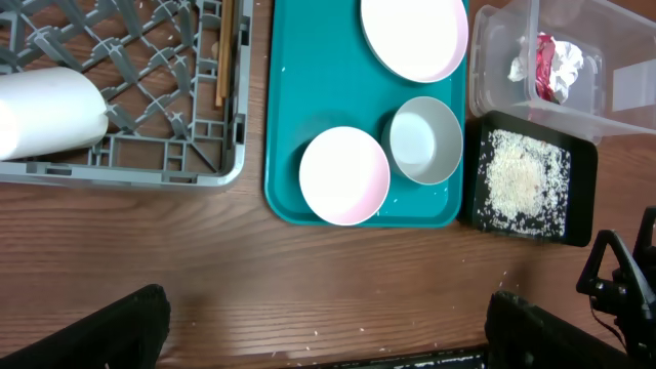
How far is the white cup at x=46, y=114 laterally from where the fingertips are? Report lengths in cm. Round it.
left by 22
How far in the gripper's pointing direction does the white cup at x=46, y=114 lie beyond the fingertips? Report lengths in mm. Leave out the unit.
188
